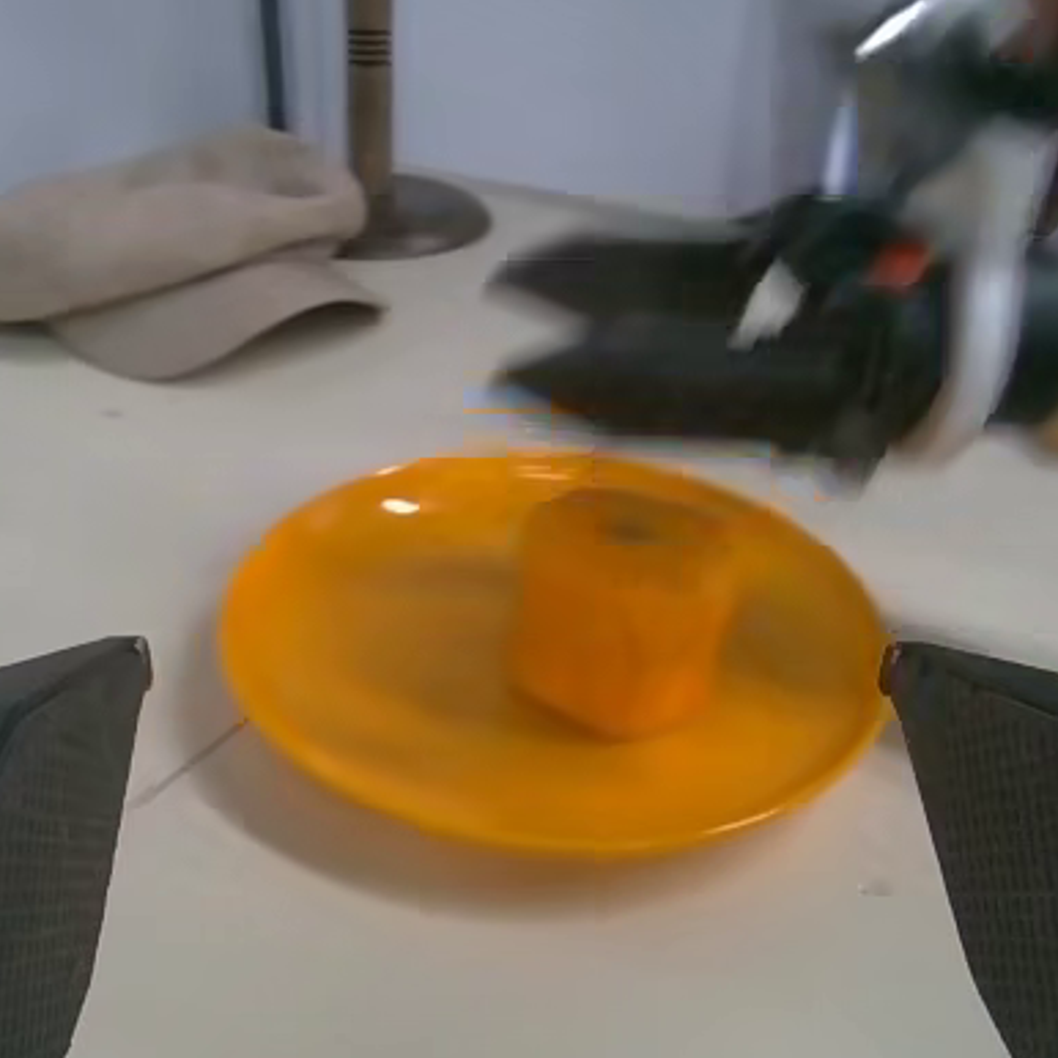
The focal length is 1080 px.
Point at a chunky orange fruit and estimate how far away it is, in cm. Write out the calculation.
Location: (626, 609)
Opposite edges: (613, 739), (642, 491)
Size in the image = sqrt((642 - 613)^2 + (739 - 491)^2) = 250 px
Physical size ≈ 6.9 cm
Depth = focal length * physical size / size in the image = 1080 * 6.9 / 250 = 29.8 cm
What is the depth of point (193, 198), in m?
0.50
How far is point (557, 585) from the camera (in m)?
0.28
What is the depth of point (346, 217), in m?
0.54
